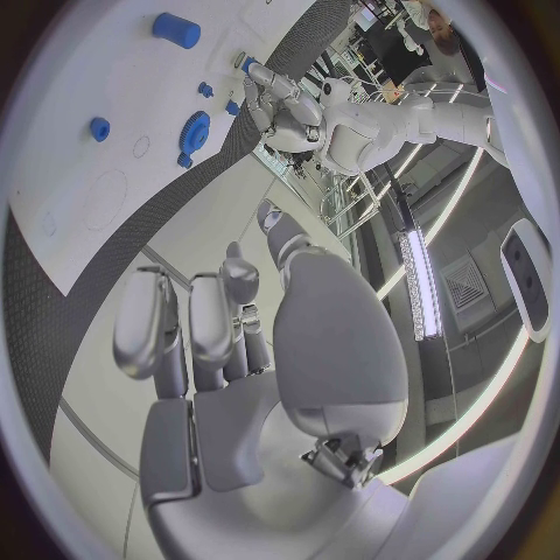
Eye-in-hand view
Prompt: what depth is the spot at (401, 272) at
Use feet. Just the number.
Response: 4.6

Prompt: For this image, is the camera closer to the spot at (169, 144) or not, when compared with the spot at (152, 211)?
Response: Yep.

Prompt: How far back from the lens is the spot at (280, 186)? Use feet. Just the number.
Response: 4.3

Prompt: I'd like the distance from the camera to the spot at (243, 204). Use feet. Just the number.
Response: 4.1

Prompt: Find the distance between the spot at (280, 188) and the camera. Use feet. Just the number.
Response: 4.3

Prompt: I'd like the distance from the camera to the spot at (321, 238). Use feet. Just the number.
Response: 4.5

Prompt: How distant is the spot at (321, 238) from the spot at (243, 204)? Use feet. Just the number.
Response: 2.4

